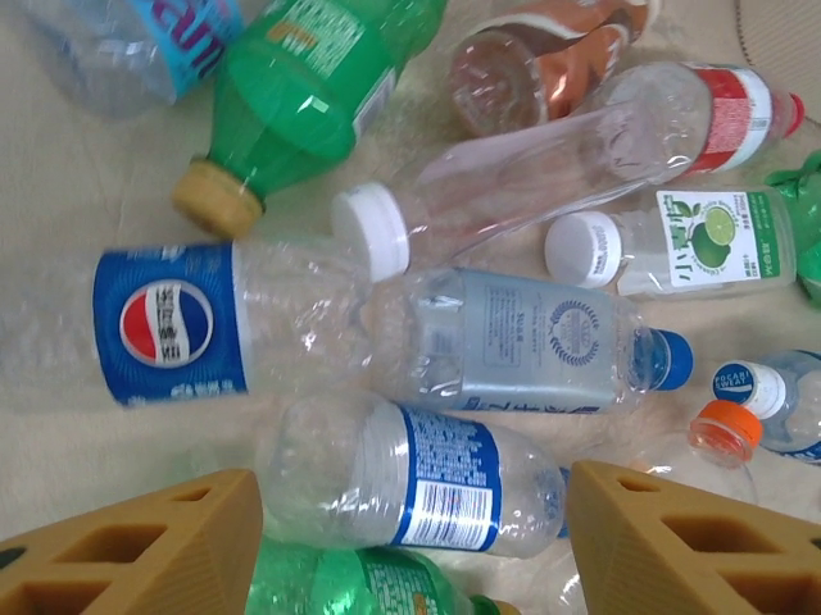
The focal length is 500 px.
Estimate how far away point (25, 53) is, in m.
0.201
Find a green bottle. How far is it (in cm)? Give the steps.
Pixel: (309, 76)
Endpoints: (231, 47), (358, 138)
Span in pixels = √((358 − 231)² + (138 − 47)²) = 156 px
True span ≈ 5.7 cm
Depth = focal length × true span ÷ span in pixels = 500 × 5.7 ÷ 156 = 18.3 cm
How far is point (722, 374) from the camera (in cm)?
29.0
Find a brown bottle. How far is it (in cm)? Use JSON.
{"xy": [531, 63], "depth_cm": 21.5}
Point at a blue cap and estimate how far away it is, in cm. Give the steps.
Pixel: (671, 349)
Endpoints: (671, 390), (672, 332)
Span in pixels = √((672 − 671)² + (390 − 332)²) = 58 px
True span ≈ 3.0 cm
Depth = focal length × true span ÷ span in pixels = 500 × 3.0 ÷ 58 = 25.9 cm
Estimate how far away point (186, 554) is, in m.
0.066
